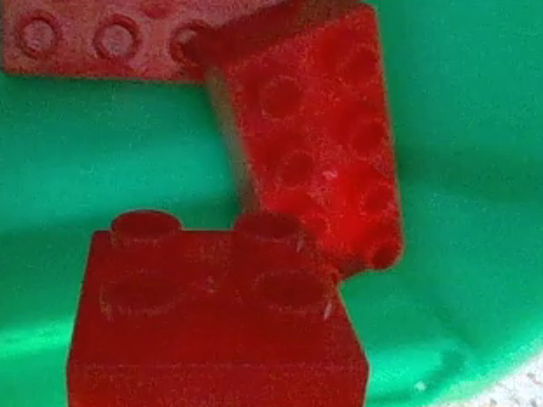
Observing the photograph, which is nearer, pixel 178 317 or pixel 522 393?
pixel 178 317

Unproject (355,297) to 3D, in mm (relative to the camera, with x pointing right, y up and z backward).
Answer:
(18, -21, -155)

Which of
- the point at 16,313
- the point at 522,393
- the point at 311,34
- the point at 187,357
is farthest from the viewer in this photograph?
the point at 522,393

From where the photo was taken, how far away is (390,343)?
14.3 centimetres

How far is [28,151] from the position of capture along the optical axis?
0.155m

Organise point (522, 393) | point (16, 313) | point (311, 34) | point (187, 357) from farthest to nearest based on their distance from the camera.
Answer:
point (522, 393), point (16, 313), point (311, 34), point (187, 357)

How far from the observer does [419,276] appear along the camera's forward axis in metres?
0.160

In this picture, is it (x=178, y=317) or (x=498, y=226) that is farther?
(x=498, y=226)

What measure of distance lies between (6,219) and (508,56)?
113mm

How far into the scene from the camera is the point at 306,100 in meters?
0.134

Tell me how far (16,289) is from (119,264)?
0.285ft

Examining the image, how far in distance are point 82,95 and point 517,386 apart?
0.485 feet

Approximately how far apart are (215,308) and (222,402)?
1.1 cm

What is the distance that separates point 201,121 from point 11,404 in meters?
0.079

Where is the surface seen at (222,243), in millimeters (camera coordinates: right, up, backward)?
(-6, -5, -88)

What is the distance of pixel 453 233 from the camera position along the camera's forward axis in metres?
0.151

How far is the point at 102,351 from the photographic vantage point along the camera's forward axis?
0.069 m

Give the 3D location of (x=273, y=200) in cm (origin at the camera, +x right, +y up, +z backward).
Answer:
(0.0, 0.1, -14.1)

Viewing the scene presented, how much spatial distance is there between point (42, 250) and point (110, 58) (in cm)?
5.1

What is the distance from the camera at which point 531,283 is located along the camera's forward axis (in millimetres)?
130

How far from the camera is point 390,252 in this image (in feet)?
0.518

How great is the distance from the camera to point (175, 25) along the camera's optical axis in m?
0.142

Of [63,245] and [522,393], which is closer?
[63,245]
